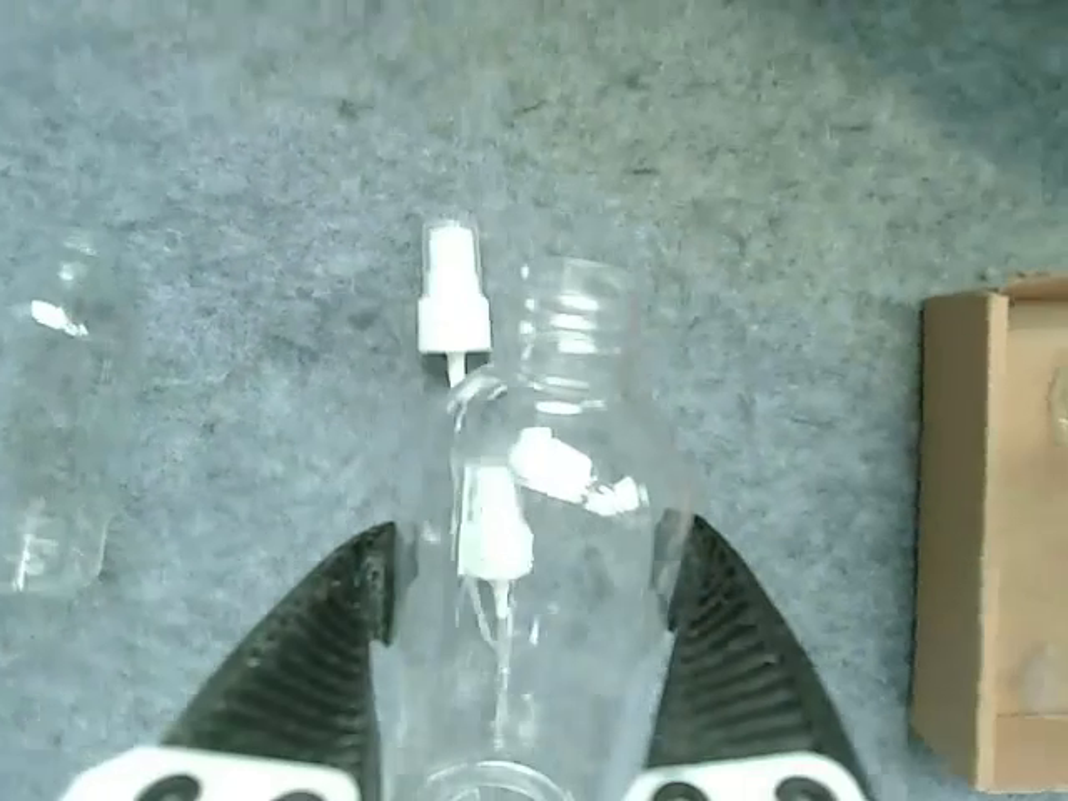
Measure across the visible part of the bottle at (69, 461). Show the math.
True size ~ 12.1 cm
Opposite edges: (69, 232), (69, 594)
Apparent size = 594 - 232 = 362 px
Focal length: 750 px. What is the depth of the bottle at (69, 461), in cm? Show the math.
Depth = focal length * true size / apparent size = 750 * 12.1 / 362 = 25.1 cm
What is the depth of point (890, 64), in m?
0.240
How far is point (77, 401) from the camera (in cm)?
24.9
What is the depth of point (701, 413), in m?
0.252
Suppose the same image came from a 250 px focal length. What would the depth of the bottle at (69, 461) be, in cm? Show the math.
Depth = focal length * true size / apparent size = 250 * 12.1 / 362 = 8.4 cm
